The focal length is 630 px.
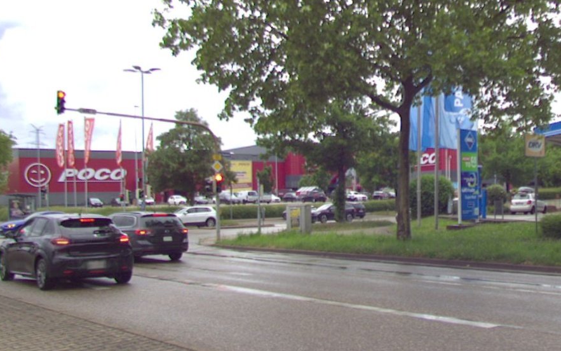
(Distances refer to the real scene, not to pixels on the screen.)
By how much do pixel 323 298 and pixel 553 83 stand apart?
515 inches

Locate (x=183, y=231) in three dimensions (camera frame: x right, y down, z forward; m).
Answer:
(-2.74, 1.59, 19.04)

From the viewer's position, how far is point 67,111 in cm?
2620

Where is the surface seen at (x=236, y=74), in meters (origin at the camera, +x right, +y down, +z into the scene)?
(-1.21, -2.81, 18.74)

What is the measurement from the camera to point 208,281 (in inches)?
553

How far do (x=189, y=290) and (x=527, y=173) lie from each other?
47.6 meters

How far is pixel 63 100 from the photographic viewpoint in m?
25.8

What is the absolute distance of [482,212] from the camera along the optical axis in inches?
1092

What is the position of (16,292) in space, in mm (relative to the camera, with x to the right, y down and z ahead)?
(-5008, 2198, 13023)

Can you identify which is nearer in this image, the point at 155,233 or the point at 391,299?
the point at 391,299

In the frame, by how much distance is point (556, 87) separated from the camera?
67.0 ft

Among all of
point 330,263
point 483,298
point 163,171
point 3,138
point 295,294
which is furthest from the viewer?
point 3,138

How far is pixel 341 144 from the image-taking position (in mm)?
34124

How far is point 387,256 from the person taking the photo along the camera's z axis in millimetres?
18472

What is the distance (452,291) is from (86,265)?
6807 mm

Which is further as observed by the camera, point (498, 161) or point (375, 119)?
point (498, 161)

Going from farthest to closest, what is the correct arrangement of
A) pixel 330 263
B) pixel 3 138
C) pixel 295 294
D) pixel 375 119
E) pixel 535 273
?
1. pixel 3 138
2. pixel 375 119
3. pixel 330 263
4. pixel 535 273
5. pixel 295 294

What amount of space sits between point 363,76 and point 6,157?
77323 millimetres

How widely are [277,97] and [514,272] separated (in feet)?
27.5

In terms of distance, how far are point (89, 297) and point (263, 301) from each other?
3.41 m

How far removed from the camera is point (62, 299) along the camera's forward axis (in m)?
11.7

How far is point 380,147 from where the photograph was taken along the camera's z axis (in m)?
37.2
